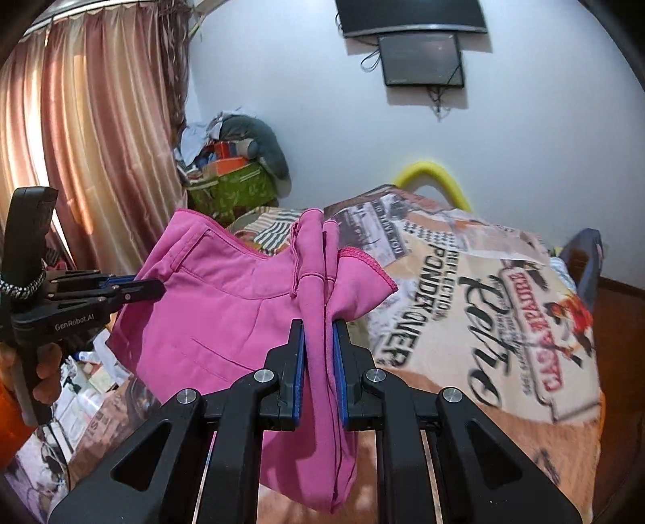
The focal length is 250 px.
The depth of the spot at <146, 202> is 4.3 feet.
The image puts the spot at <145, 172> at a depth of 4.2 feet.
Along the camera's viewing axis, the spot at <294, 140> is 4.7 feet out.
